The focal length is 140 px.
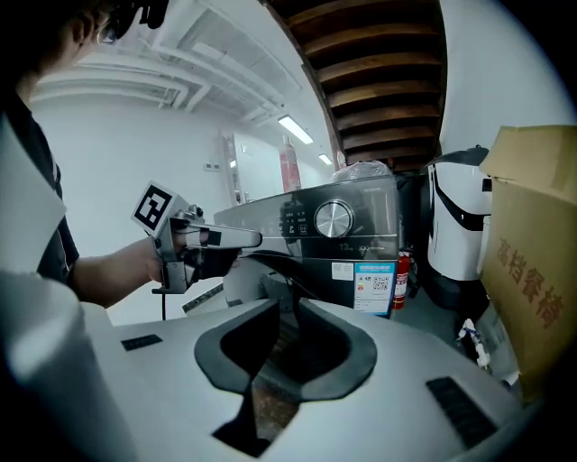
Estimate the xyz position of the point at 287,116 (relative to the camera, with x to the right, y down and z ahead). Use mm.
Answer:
(-55, -1751, 1694)

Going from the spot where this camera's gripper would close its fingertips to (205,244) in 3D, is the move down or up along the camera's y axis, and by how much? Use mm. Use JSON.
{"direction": "up", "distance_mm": 38}

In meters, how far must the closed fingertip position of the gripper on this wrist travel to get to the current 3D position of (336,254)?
0.15

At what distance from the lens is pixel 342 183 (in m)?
0.21

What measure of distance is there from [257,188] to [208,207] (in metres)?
0.81

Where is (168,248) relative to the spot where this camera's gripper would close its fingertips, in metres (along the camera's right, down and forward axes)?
(-0.146, -0.033, 0.029)

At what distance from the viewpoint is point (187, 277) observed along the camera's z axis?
0.16 m

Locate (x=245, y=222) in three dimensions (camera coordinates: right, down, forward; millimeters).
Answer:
(-122, -28, 357)

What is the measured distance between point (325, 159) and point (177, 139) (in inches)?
150.26

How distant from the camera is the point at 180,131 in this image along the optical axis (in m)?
1.04

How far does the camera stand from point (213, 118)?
4.399ft

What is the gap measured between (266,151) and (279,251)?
2.45 meters

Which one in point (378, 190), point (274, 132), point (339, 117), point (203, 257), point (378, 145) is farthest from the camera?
point (274, 132)

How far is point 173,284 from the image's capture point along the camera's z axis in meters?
0.15

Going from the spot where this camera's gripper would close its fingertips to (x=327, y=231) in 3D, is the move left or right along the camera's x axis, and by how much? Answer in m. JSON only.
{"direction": "right", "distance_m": 0.068}

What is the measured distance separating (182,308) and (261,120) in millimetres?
2742

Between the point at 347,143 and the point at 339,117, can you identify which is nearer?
the point at 339,117

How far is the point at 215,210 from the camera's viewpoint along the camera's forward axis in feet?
4.89

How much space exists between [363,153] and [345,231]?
6.161 ft

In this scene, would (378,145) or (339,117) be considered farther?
(378,145)

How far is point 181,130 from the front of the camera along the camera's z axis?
1.04m

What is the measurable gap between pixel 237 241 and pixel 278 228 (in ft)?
0.42

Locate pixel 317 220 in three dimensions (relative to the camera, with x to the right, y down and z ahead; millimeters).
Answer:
(46, -21, 231)

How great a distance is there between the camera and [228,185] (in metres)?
1.63

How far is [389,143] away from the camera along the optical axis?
1263mm

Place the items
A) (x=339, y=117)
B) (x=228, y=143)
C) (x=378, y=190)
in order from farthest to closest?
(x=228, y=143) > (x=339, y=117) > (x=378, y=190)

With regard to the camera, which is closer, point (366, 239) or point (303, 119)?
point (366, 239)
